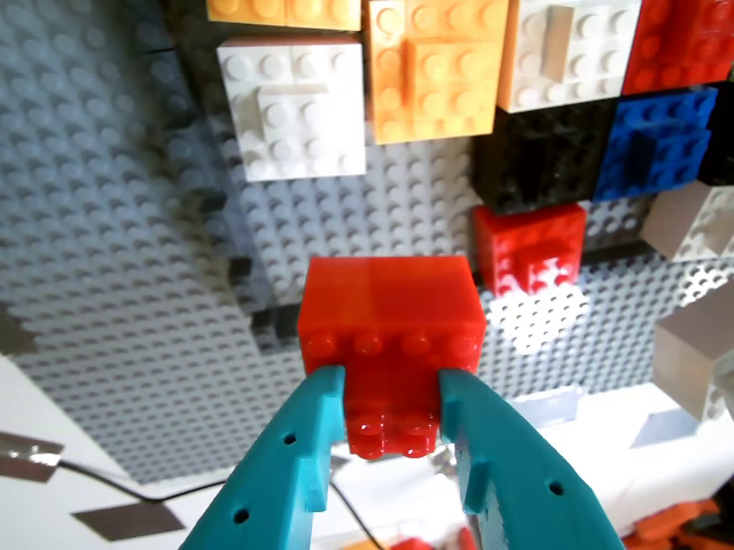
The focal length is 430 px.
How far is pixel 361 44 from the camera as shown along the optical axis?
0.323ft

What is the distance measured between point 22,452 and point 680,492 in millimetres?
542

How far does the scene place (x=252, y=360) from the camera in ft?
0.633

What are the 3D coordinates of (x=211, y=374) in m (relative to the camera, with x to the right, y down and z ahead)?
(-0.064, 0.033, 0.194)

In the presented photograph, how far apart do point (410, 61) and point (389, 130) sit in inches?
0.63

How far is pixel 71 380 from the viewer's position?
18.8 cm

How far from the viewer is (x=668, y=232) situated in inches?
6.21

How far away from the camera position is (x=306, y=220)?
14.3 cm

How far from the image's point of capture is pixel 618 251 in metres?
0.179

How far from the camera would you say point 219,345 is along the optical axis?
0.600 feet

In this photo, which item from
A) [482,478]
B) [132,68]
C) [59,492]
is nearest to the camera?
[482,478]

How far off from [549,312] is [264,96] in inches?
6.49

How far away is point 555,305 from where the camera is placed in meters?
0.199

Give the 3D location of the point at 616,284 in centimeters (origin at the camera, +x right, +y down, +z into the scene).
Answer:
(11.7, -0.8, 19.4)

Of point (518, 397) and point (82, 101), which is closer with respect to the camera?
point (82, 101)

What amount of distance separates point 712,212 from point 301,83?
0.454 ft

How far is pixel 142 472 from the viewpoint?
0.241m

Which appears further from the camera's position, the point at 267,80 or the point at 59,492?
the point at 59,492

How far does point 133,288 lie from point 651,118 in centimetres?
17.2

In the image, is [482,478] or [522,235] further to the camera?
[522,235]

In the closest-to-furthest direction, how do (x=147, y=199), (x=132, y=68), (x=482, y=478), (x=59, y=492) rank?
(x=482, y=478), (x=132, y=68), (x=147, y=199), (x=59, y=492)

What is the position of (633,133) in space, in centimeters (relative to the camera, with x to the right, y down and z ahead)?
(7.8, -4.7, 12.1)
